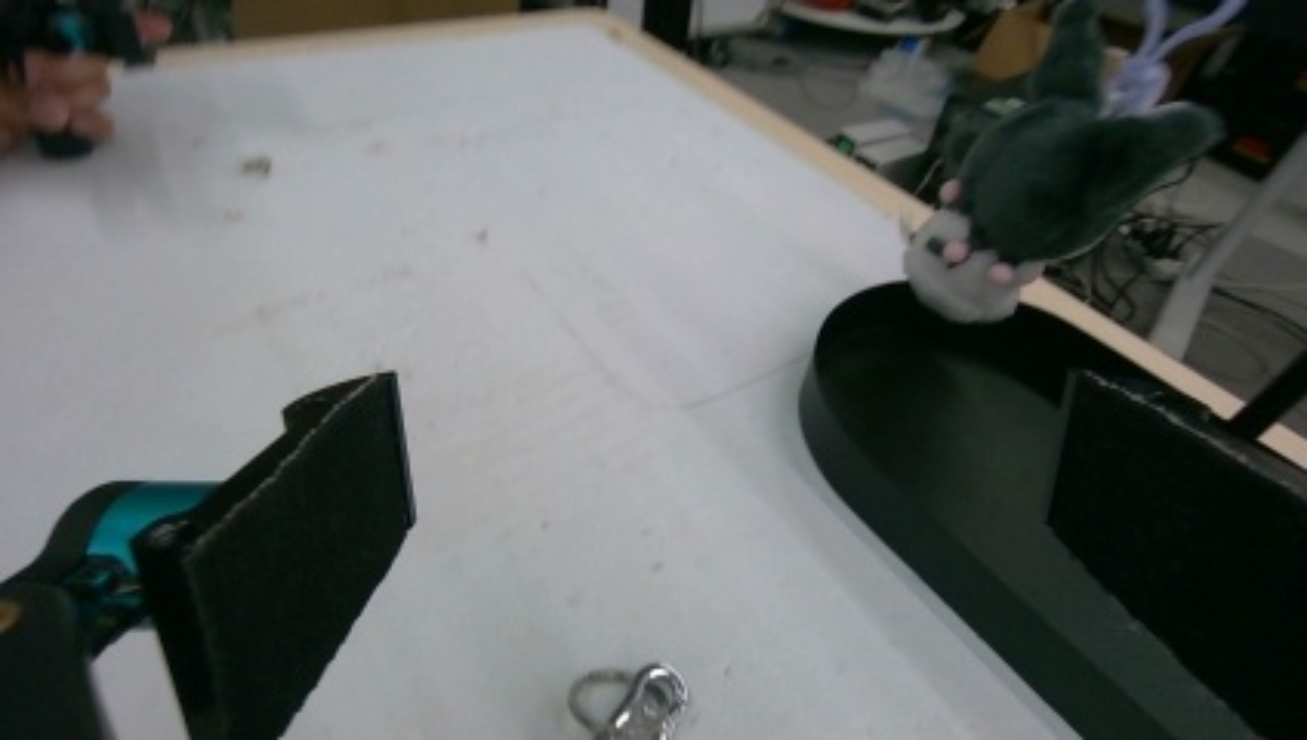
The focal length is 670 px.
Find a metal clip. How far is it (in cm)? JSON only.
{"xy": [655, 701], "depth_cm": 20.7}
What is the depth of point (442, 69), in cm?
54.5
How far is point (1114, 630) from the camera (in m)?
0.241
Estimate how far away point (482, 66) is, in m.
0.557
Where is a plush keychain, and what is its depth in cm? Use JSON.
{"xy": [1068, 161], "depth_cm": 26.0}
